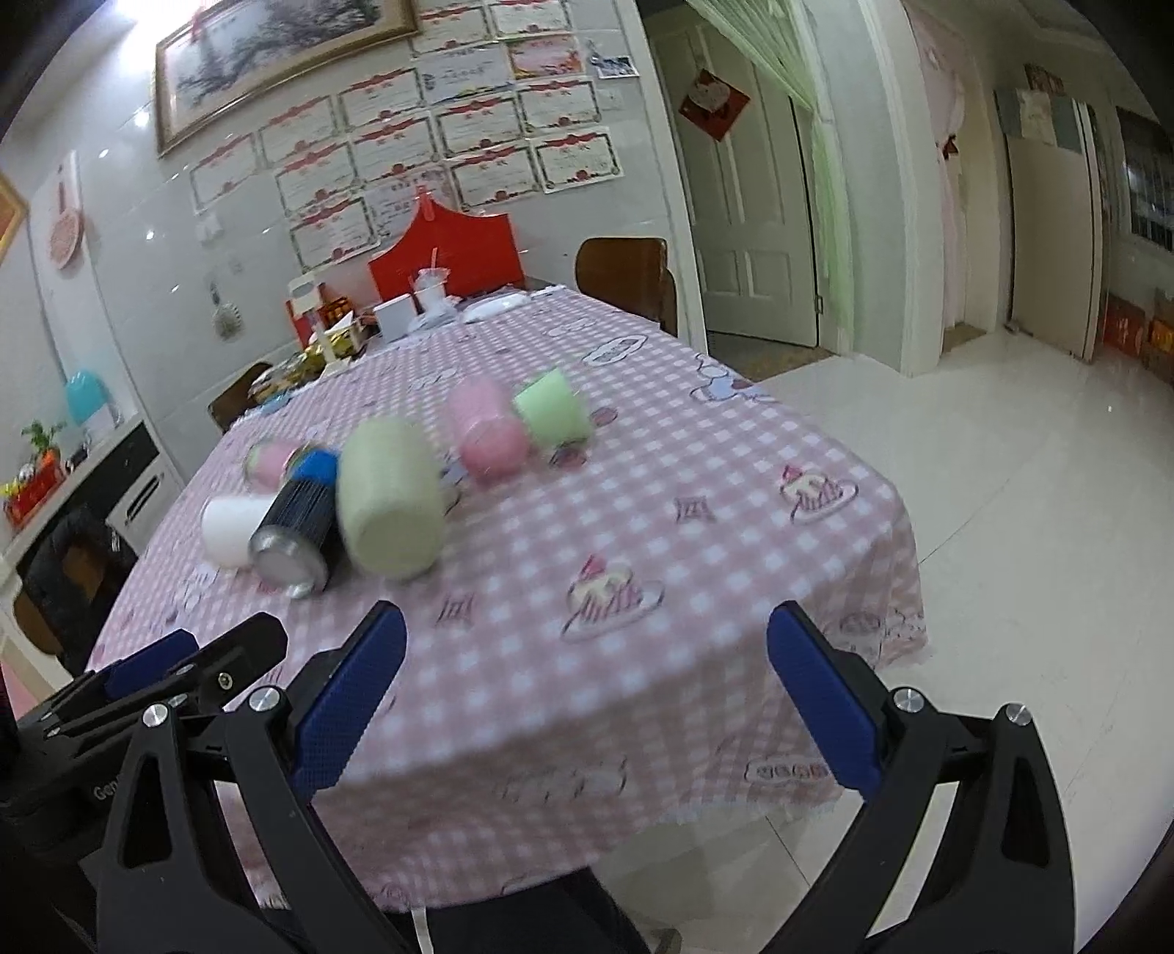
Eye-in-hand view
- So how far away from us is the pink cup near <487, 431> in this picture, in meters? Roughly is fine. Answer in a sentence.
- From the lens, the pink cup near <487, 431> is about 0.33 meters away.
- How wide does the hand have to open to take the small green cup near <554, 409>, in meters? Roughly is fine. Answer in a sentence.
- To grasp the small green cup near <554, 409>, the gripper must open about 0.05 meters.
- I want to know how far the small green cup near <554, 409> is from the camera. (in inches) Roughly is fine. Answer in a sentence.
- From the lens, the small green cup near <554, 409> is about 13 inches away.
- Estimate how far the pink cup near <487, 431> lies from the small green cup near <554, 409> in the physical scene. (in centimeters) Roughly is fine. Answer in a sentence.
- The small green cup near <554, 409> and the pink cup near <487, 431> sit about 5 centimeters from each other.
